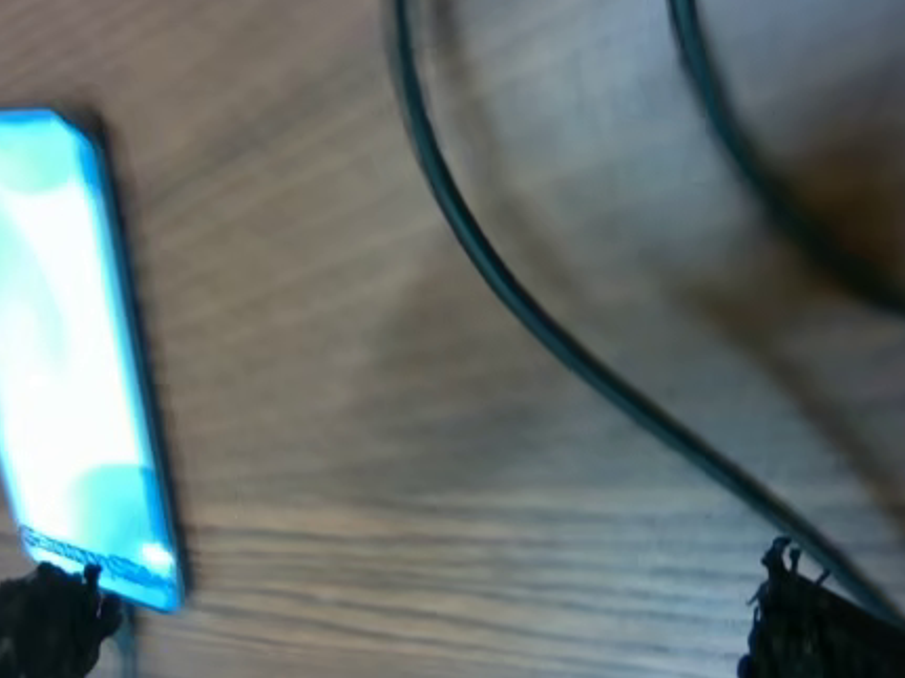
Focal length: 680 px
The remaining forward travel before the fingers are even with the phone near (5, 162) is 11.7 cm.
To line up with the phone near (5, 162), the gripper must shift left.
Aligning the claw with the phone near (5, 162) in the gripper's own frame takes 11.6 cm to the left and 4.3 cm up.
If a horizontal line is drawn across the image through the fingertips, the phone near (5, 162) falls above it.
